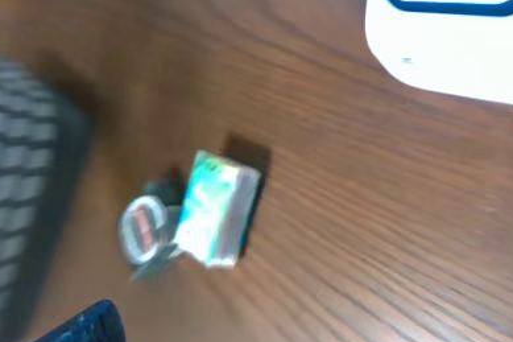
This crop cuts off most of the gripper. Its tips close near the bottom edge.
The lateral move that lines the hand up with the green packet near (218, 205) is 68 millimetres left.
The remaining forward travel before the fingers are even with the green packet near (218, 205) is 194 millimetres.
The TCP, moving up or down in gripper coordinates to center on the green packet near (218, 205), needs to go 77 millimetres down.
